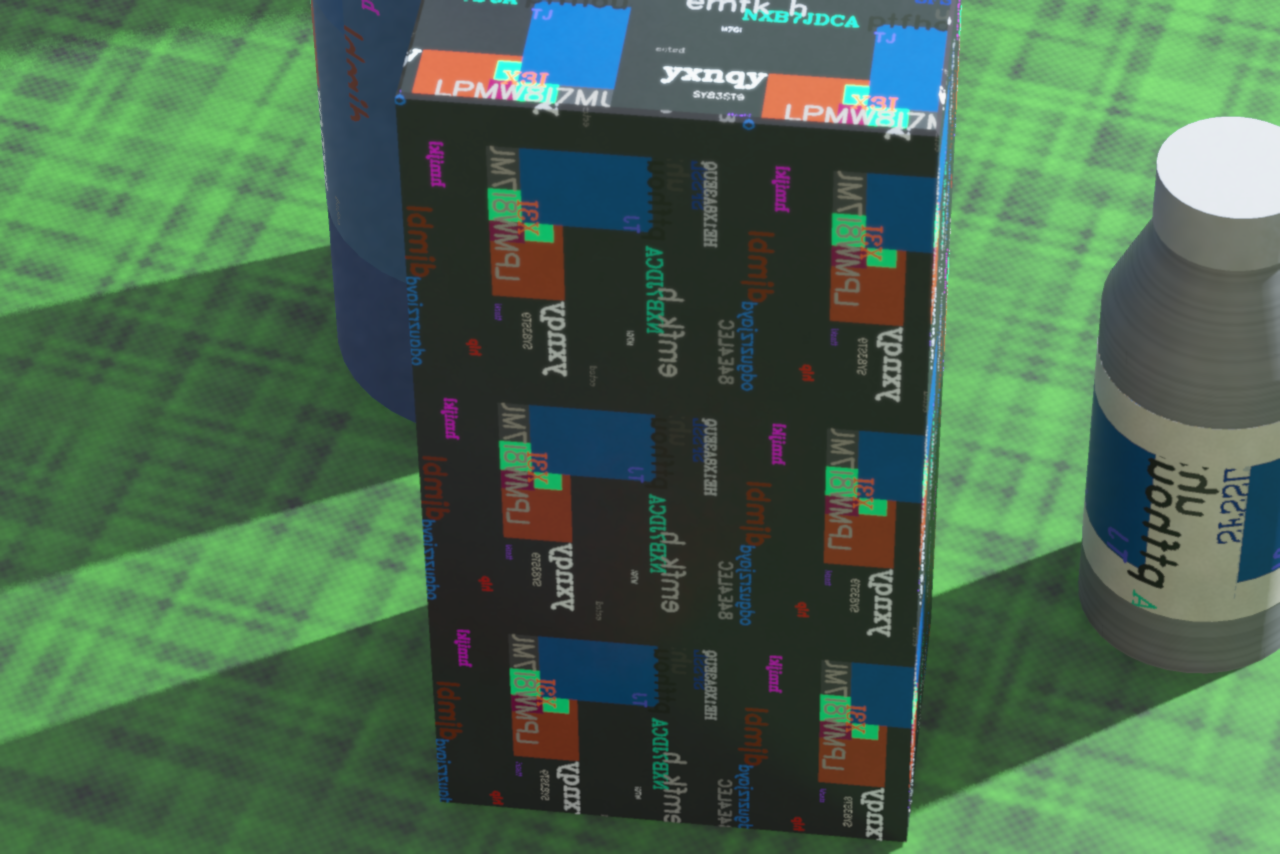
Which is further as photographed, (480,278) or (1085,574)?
(1085,574)

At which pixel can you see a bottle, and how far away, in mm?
(1191, 413), 826 mm

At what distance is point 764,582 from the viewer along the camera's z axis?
79.6 cm

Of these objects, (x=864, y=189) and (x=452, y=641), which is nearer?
(x=864, y=189)

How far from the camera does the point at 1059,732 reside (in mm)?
862

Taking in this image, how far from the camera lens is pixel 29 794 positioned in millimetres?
853

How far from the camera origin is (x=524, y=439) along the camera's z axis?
77.9 centimetres

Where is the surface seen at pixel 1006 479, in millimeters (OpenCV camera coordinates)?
(78, 11, 915)

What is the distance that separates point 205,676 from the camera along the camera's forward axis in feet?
2.873

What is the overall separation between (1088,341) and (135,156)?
0.740 ft

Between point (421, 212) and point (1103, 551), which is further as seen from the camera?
point (1103, 551)

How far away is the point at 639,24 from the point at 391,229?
0.541 feet

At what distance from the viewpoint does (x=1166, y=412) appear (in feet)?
2.718

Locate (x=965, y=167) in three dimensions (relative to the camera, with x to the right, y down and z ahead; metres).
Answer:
(0.075, -0.060, 0.991)

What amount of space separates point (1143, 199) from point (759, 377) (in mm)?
244

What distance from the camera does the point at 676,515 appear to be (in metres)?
0.787

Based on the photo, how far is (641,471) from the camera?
0.781 meters
